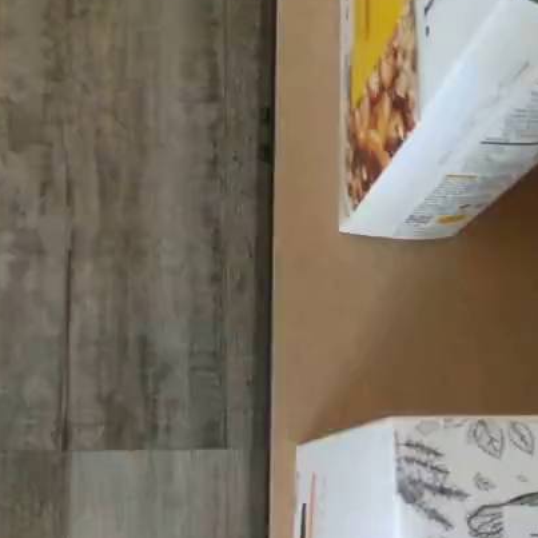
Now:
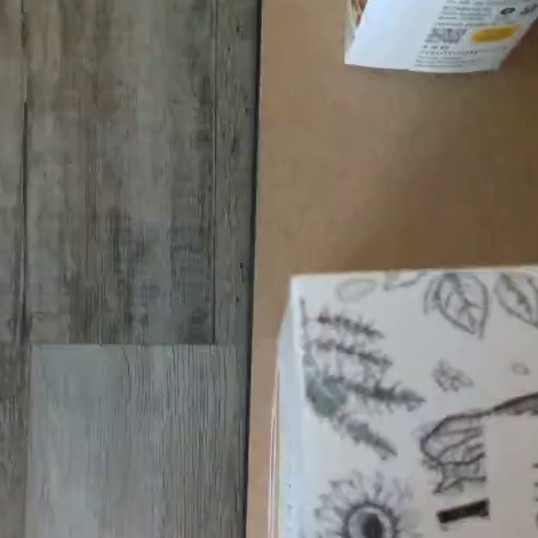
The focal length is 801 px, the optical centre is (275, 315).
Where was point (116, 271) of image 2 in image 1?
[144, 388]
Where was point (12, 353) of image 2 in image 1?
[55, 459]
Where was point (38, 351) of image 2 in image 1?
[77, 458]
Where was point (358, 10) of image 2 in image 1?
[355, 200]
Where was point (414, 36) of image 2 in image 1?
[397, 219]
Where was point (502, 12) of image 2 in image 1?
[461, 207]
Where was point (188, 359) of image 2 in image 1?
[204, 462]
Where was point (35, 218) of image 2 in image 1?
[76, 344]
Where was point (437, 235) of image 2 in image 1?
[413, 362]
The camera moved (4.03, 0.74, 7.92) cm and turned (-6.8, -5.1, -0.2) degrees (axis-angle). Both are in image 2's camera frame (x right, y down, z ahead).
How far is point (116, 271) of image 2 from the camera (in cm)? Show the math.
Same point in image 1: (144, 388)
Lens distortion: small
Corrected for the turn = (144, 388) rotated by (6.8, 5.1, 0.2) degrees = (217, 292)
Parallax in x = 217 - 116 = 101 px
Pixels from centre = 217 - 275 = -58 px
Depth = (focal length · move right - pixels from centre · move ahead) / parallax = (801 · 4.03 - (-58) · 7.92) / 101 = (3228.03 - (-459.36)) / 101 = 3687.39 / 101 = 36.5 cm
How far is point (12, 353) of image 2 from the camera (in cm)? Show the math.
Same point in image 1: (55, 459)
Lens distortion: small
Corrected for the turn = (55, 459) rotated by (6.8, 5.1, 0.2) degrees = (132, 360)
Parallax in x = 132 - 12 = 120 px
Pixels from centre = 132 - 275 = -143 px
Depth = (focal length · move right - pixels from centre · move ahead) / parallax = (801 · 4.03 - (-143) · 7.92) / 120 = (3228.03 - (-1132.56)) / 120 = 4360.59 / 120 = 36.3 cm
